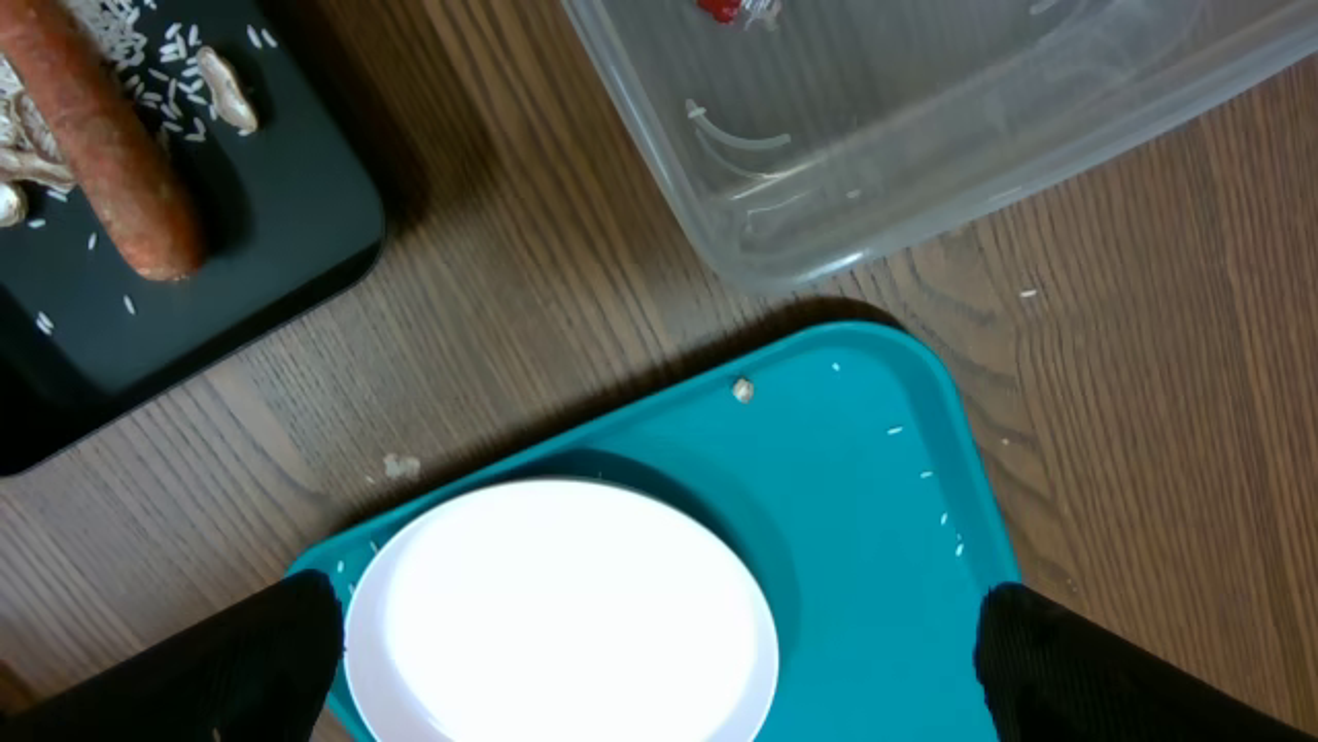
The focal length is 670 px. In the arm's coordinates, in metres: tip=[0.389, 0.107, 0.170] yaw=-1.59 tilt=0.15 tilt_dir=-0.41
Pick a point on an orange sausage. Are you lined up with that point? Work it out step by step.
Orange sausage: pixel (130, 184)
Going straight down, the gripper lands at: (636, 318)
Gap right in the picture ≈ -0.165 m
Gap up in the picture ≈ 0.050 m
Picture right, in the arm's axes = (cos(yaw), sin(yaw)) = (cos(-1.59), sin(-1.59)) = (-0.019, -1.000)
Picture up, in the arm's axes = (-sin(yaw), cos(yaw)) = (1.000, -0.019)
Move = gap right × picture right + gap up × picture up = -0.165 × (-0.019, -1.000) + 0.050 × (1.000, -0.019) = (0.053, 0.164) m
New position = tip + move = (0.389, 0.107) + (0.053, 0.164) = (0.442, 0.271) m
Distance to move = √(0.053² + 0.164²) = 0.172 m
Lined up (within 0.02 m)? 0.172 ≥ 0.02, so no
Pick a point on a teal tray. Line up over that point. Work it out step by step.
Teal tray: pixel (826, 473)
Going straight down, the gripper lands at: (636, 318)
Gap right in the picture ≈ 0.080 m
Gap up in the picture ≈ -0.066 m
Picture right, in the arm's axes = (cos(yaw), sin(yaw)) = (cos(-1.59), sin(-1.59)) = (-0.019, -1.000)
Picture up, in the arm's axes = (-sin(yaw), cos(yaw)) = (1.000, -0.019)
Move = gap right × picture right + gap up × picture up = 0.080 × (-0.019, -1.000) + (-0.066) × (1.000, -0.019) = (-0.068, -0.079) m
New position = tip + move = (0.389, 0.107) + (-0.068, -0.079) = (0.321, 0.028) m
Distance to move = √((-0.068)² + (-0.079)²) = 0.104 m
Lined up before the move (within 0.02 m)? 0.104 ≥ 0.02, so no
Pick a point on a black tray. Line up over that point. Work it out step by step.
Black tray: pixel (281, 186)
Going straight down, the gripper lands at: (636, 318)
Gap right in the picture ≈ -0.128 m
Gap up in the picture ≈ 0.049 m
Picture right, in the arm's axes = (cos(yaw), sin(yaw)) = (cos(-1.59), sin(-1.59)) = (-0.019, -1.000)
Picture up, in the arm's axes = (-sin(yaw), cos(yaw)) = (1.000, -0.019)
Move = gap right × picture right + gap up × picture up = -0.128 × (-0.019, -1.000) + 0.049 × (1.000, -0.019) = (0.051, 0.127) m
New position = tip + move = (0.389, 0.107) + (0.051, 0.127) = (0.440, 0.234) m
Distance to move = √(0.051² + 0.127²) = 0.137 m
Lined up before the move (within 0.02 m)? 0.137 ≥ 0.02, so no
